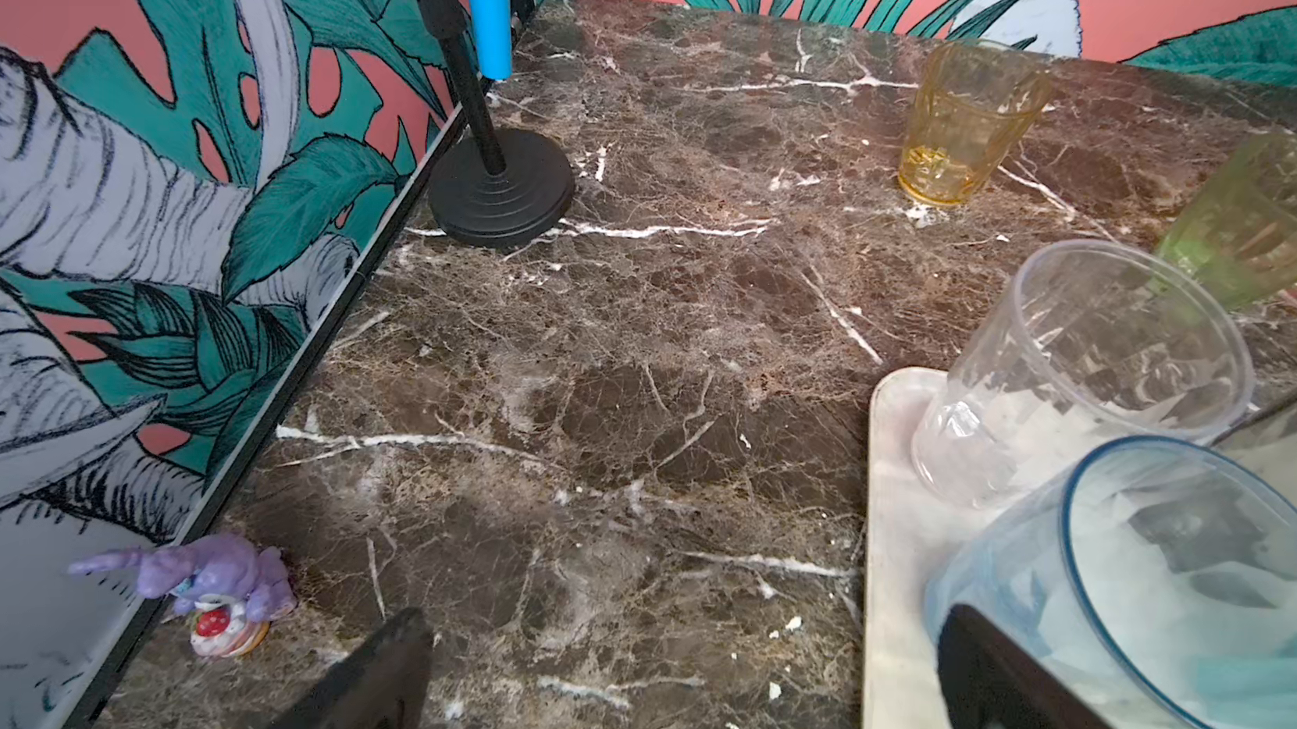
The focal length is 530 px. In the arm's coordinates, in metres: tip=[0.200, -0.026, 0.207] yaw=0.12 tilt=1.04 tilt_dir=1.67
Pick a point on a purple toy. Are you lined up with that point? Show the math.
Purple toy: pixel (212, 572)
Where the gripper would land if lowered straight down: (662, 676)
Gap right in the picture ≈ -0.204 m
Gap up in the picture ≈ 0.038 m
Picture right, in the arm's axes = (cos(yaw), sin(yaw)) = (cos(0.12), sin(0.12)) = (0.993, 0.120)
Picture up, in the arm's axes = (-sin(yaw), cos(yaw)) = (-0.120, 0.993)
Move = gap right × picture right + gap up × picture up = -0.204 × (0.993, 0.120) + 0.038 × (-0.120, 0.993) = (-0.207, 0.013) m
Target = tip + move = (0.200, -0.026) + (-0.207, 0.013) = (-0.007, -0.013) m
Distance to move = √((-0.207)² + 0.013²) = 0.207 m
Lined up (within 0.02 m)? 0.207 ≥ 0.02, so no
